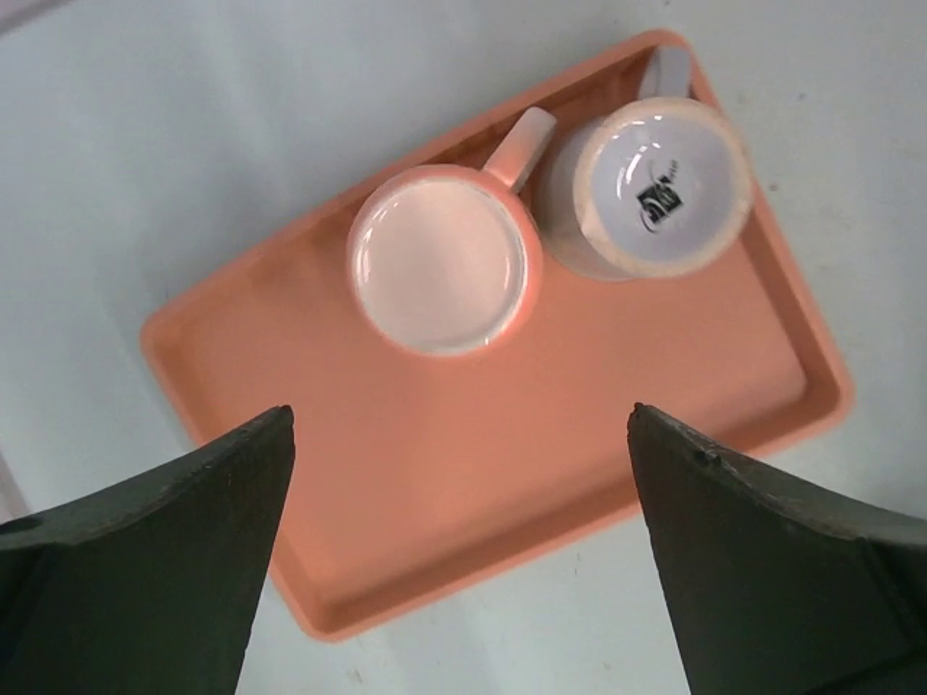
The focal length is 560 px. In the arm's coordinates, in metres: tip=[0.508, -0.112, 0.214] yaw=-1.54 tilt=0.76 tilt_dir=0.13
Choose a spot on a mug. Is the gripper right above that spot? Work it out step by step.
Mug: at (445, 254)
Going straight down, the gripper lands at: (493, 338)
Error right in the picture: about -0.013 m
Error up in the picture: about 0.045 m
Picture right, in the arm's axes = (cos(yaw), sin(yaw)) = (cos(-1.54), sin(-1.54)) = (0.031, -1.000)
Picture up, in the arm's axes = (-sin(yaw), cos(yaw)) = (1.000, 0.031)
Move = error right * picture right + error up * picture up = -0.013 * (0.031, -1.000) + 0.045 * (1.000, 0.031) = (0.045, 0.014) m
Goal = tip + move = (0.508, -0.112) + (0.045, 0.014) = (0.553, -0.098) m
Distance to move = sqrt(0.045^2 + 0.014^2) = 0.047 m
Lined up (within 0.02 m)? 0.047 >= 0.02, so no
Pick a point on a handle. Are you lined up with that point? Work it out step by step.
Handle: at (516, 155)
Going straight down, the gripper lands at: (493, 338)
Error right in the picture: about 0.015 m
Error up in the picture: about 0.088 m
Picture right, in the arm's axes = (cos(yaw), sin(yaw)) = (cos(-1.54), sin(-1.54)) = (0.031, -1.000)
Picture up, in the arm's axes = (-sin(yaw), cos(yaw)) = (1.000, 0.031)
Move = error right * picture right + error up * picture up = 0.015 * (0.031, -1.000) + 0.088 * (1.000, 0.031) = (0.088, -0.012) m
Goal = tip + move = (0.508, -0.112) + (0.088, -0.012) = (0.596, -0.124) m
Distance to move = sqrt(0.088^2 + (-0.012)^2) = 0.089 m
Lined up (within 0.02 m)? 0.089 >= 0.02, so no
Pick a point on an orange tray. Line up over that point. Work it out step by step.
Orange tray: at (442, 474)
Going straight down, the gripper lands at: (493, 338)
Error right in the picture: about -0.030 m
Error up in the picture: about -0.081 m
Picture right, in the arm's axes = (cos(yaw), sin(yaw)) = (cos(-1.54), sin(-1.54)) = (0.031, -1.000)
Picture up, in the arm's axes = (-sin(yaw), cos(yaw)) = (1.000, 0.031)
Move = error right * picture right + error up * picture up = -0.030 * (0.031, -1.000) + (-0.081) * (1.000, 0.031) = (-0.082, 0.027) m
Goal = tip + move = (0.508, -0.112) + (-0.082, 0.027) = (0.426, -0.085) m
Distance to move = sqrt((-0.082)^2 + 0.027^2) = 0.086 m
Already lined up (within 0.02 m)? 0.086 >= 0.02, so no
